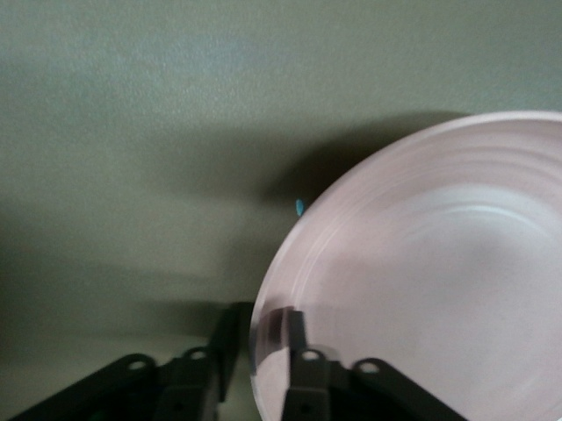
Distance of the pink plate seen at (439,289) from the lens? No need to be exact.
Approximately 155 mm.

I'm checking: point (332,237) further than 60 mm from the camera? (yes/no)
yes

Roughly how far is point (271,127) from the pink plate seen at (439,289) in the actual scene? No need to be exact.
Somewhere around 105 mm.

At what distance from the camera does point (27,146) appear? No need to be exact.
It's 137 mm away.

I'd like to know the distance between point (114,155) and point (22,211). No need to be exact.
My estimate is 48 mm.

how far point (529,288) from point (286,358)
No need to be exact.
Straight line: 117 mm.

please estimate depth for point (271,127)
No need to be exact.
Looks like 139 mm.

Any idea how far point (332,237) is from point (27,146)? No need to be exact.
approx 130 mm

